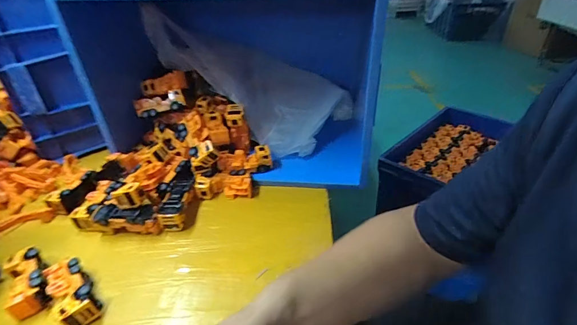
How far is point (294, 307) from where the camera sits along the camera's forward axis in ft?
0.93

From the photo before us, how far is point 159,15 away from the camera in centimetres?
67.6

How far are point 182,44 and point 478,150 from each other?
3.193 ft

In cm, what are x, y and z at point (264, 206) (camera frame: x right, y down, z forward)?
(-4.4, 8.1, 60.7)

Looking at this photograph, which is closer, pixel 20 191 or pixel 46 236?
pixel 46 236

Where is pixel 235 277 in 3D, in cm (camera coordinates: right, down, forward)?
(-7.7, 16.7, 47.8)

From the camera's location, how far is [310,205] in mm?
612

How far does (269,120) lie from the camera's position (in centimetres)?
70.6

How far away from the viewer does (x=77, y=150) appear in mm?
769

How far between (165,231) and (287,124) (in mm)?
325

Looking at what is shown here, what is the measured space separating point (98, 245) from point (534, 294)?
0.58 meters

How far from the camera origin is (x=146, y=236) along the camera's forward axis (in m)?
0.55

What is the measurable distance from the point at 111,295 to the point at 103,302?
1.5 centimetres

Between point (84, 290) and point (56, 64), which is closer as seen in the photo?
point (84, 290)

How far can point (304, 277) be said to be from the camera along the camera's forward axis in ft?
0.98

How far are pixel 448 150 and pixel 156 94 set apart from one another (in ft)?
2.99

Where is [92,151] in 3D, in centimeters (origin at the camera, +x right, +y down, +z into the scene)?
(-45.9, -2.6, 78.3)

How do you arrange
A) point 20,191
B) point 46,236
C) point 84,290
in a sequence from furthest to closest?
point 20,191
point 46,236
point 84,290

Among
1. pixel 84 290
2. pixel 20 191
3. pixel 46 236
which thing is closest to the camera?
pixel 84 290

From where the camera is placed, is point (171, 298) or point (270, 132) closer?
point (171, 298)

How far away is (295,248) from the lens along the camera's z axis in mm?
536

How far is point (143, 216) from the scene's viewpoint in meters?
0.54

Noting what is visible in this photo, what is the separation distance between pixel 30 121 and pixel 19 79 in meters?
0.09
